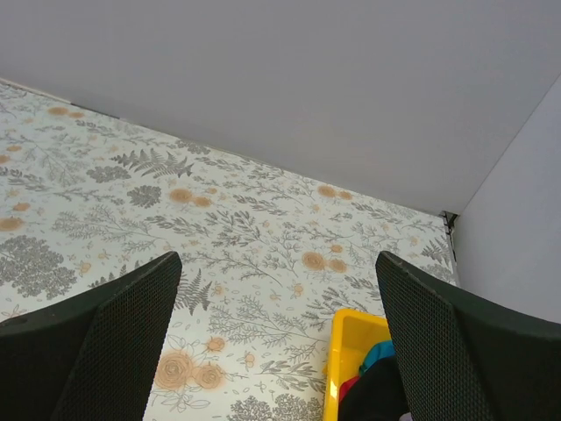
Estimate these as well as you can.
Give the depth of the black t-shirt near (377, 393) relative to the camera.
The camera sees the black t-shirt near (377, 393) at a depth of 34.2 cm.

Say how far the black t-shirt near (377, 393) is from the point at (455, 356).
The distance from the black t-shirt near (377, 393) to the point at (455, 356) is 30.3 cm.

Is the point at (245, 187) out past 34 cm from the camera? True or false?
true

